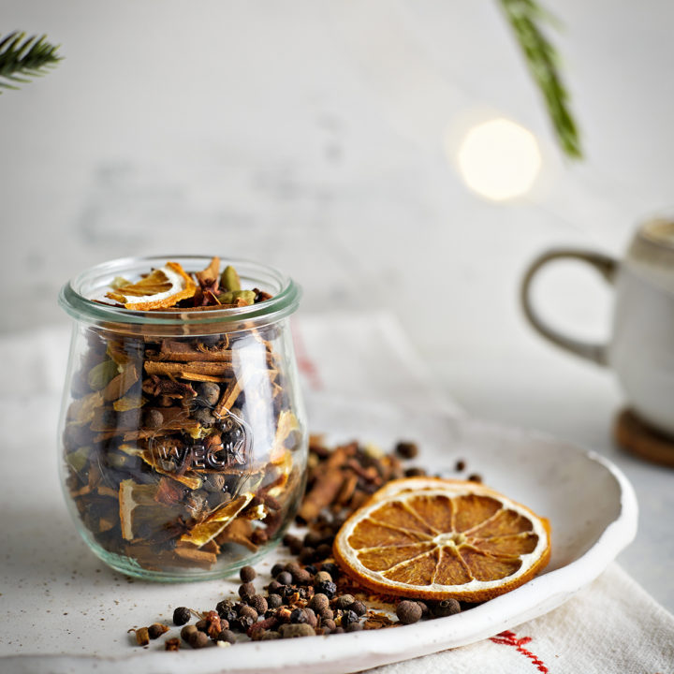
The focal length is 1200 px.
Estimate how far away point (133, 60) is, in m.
0.550
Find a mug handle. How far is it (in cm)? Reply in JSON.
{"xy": [542, 326], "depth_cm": 51.2}
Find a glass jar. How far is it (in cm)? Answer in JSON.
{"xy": [183, 427], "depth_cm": 33.0}
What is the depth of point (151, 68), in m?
0.555
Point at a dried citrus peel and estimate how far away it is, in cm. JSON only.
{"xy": [442, 542], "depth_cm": 35.6}
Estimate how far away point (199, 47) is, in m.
0.559
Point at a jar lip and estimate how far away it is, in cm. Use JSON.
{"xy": [229, 315], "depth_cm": 33.3}
